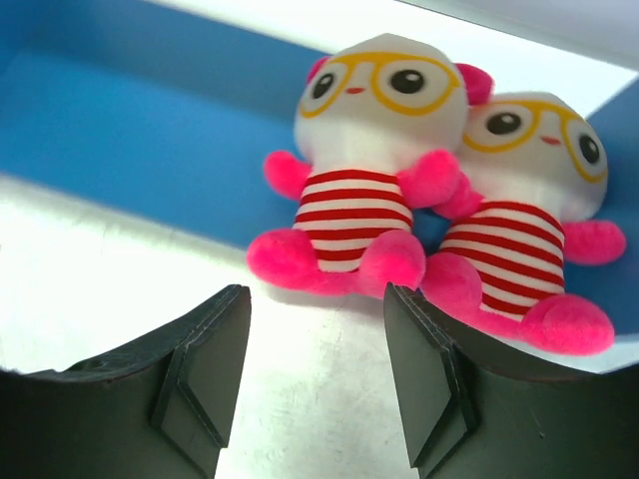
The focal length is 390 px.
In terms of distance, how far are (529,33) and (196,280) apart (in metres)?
0.427

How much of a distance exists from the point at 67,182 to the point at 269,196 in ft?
0.509

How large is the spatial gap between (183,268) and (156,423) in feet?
0.810

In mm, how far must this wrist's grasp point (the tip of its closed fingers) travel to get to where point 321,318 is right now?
155

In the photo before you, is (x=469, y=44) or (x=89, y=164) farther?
(x=469, y=44)

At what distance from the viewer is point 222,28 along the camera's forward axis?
1.184ft

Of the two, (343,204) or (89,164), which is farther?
(89,164)

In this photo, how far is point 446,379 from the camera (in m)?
0.077

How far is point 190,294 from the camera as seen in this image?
295 mm

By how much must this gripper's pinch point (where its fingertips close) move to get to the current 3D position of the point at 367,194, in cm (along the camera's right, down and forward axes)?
(3.4, -4.6, 9.5)

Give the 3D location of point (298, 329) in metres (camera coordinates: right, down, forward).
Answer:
(-0.015, 0.069, 0.294)

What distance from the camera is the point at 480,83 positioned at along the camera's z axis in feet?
0.894

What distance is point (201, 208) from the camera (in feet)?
0.999

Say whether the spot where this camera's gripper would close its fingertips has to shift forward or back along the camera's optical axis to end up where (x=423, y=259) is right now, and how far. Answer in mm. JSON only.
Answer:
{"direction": "forward", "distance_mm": 69}

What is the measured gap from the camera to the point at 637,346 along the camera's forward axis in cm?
31.5

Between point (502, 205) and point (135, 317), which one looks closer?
point (502, 205)

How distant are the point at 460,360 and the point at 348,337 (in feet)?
0.745

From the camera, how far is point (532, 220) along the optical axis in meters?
0.247

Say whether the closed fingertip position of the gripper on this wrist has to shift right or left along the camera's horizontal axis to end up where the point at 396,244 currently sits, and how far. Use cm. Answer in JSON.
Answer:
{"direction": "right", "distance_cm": 4.6}

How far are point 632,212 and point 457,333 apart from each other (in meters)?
0.245

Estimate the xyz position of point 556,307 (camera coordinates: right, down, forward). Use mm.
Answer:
(141, 41, 229)

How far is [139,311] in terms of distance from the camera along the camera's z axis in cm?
28.7

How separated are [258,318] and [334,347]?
0.061 metres

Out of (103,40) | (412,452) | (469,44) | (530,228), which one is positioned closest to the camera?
(412,452)

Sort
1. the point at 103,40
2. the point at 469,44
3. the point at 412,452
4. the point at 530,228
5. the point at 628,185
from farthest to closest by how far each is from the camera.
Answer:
the point at 469,44
the point at 103,40
the point at 628,185
the point at 530,228
the point at 412,452

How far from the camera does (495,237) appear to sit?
0.823 ft

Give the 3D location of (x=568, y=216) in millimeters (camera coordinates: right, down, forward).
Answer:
(165, -15, 256)
